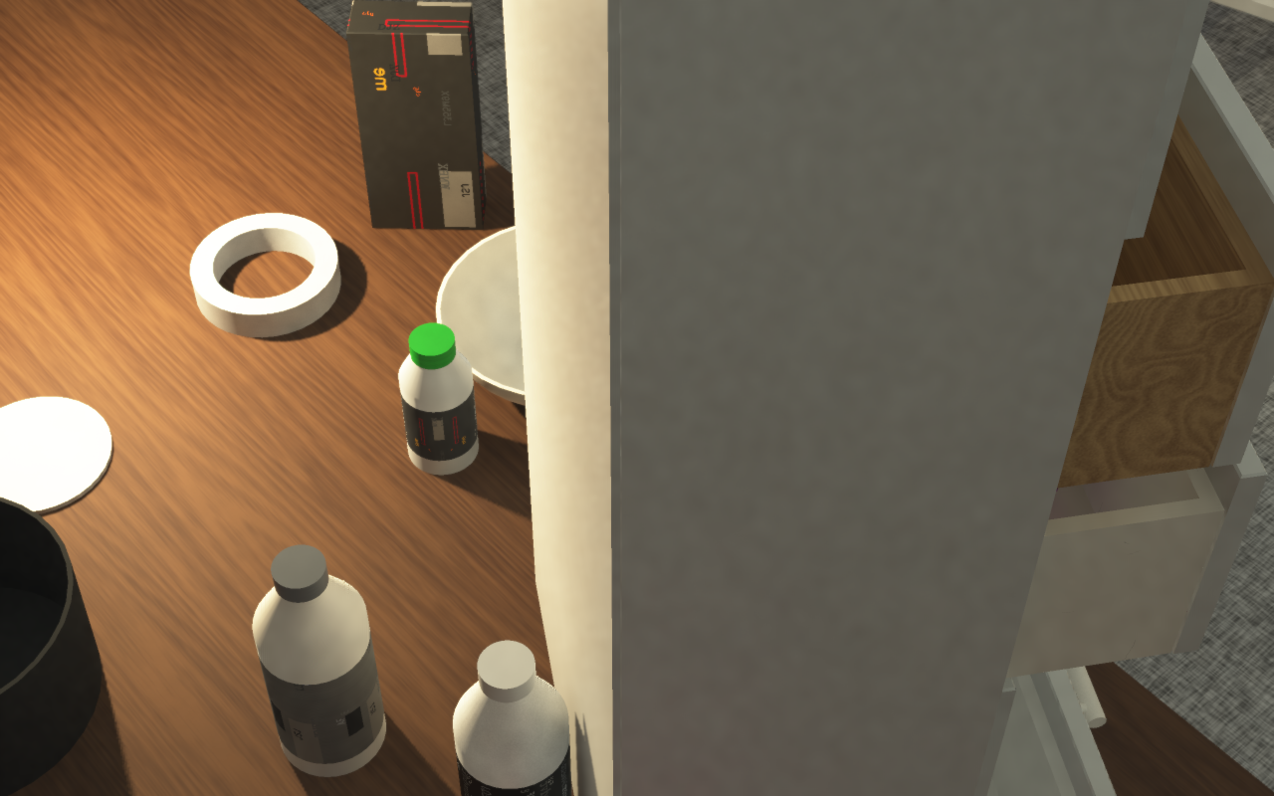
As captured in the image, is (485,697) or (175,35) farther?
(175,35)

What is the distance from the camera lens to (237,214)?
4.805ft

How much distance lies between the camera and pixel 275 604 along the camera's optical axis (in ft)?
3.416

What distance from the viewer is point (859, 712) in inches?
32.76

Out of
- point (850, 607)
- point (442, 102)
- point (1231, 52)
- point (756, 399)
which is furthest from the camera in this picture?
point (1231, 52)

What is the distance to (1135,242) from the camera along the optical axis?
0.784 metres

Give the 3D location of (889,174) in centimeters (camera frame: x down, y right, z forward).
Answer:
(-7.1, 8.0, 59.4)

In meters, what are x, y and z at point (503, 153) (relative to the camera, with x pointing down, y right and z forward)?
(-0.358, -0.196, 2.757)

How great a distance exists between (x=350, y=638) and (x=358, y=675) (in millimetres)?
32

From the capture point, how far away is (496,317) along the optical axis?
1.376m

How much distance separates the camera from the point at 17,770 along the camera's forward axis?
3.642 ft

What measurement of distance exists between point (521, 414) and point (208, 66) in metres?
0.482

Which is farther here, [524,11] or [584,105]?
[524,11]

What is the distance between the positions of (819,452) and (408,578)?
58.9cm

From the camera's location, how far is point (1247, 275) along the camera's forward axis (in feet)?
2.245

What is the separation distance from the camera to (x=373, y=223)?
1450mm

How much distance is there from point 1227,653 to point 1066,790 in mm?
1258
